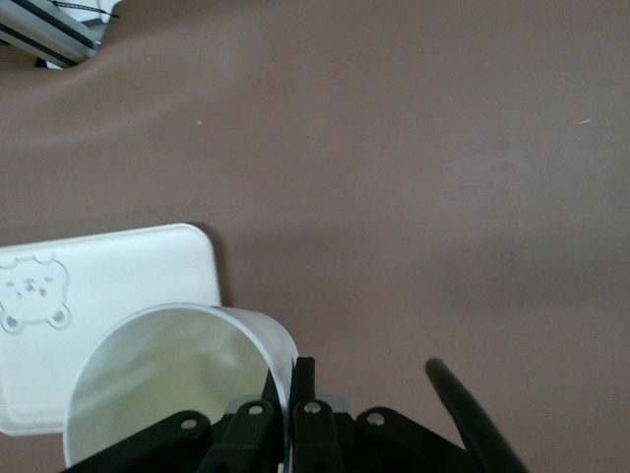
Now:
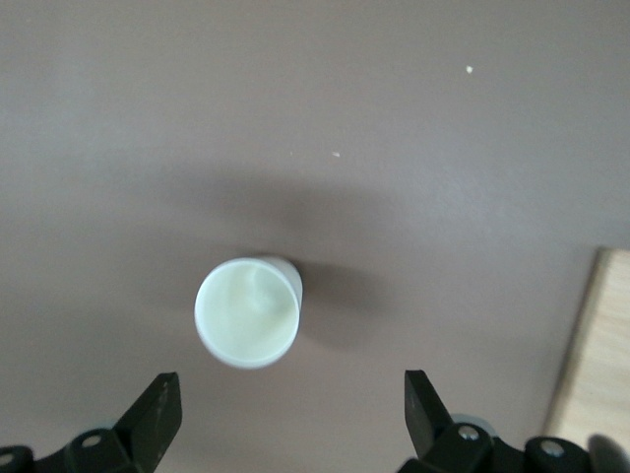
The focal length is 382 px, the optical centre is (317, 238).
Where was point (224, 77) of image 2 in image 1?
[459, 93]
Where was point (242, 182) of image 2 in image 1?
[506, 176]
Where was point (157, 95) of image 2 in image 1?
[400, 129]
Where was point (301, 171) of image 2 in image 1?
[558, 148]
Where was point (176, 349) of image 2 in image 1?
[490, 349]
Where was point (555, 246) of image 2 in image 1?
out of view
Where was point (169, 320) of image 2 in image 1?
[475, 324]
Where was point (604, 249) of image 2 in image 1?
out of view
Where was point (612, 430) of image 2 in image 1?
out of view
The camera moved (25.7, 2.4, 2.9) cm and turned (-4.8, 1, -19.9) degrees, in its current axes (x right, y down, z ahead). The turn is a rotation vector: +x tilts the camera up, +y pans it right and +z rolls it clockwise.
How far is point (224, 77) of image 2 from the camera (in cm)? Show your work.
Same point in image 1: (459, 93)
Lens distortion: small
Corrected for the turn = (459, 93) rotated by (4.8, -1, 19.9) degrees = (503, 115)
Parallax in x = 503 - 224 = 279 px
Pixels from centre = 503 - 317 = 186 px
Depth = (focal length · move right - pixels from centre · move ahead) / parallax = (382 · 25.7 - 186 · 2.9) / 279 = (9817.4 - 539.4) / 279 = 9278 / 279 = 33.3 cm
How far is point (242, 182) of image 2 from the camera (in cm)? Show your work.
Same point in image 1: (506, 176)
Lens distortion: small
Corrected for the turn = (506, 176) rotated by (4.8, -1, 19.9) degrees = (515, 212)
Parallax in x = 515 - 242 = 273 px
Pixels from centre = 515 - 317 = 198 px
Depth = (focal length · move right - pixels from centre · move ahead) / parallax = (382 · 25.7 - 198 · 2.9) / 273 = (9817.4 - 574.2) / 273 = 9243.2 / 273 = 33.9 cm
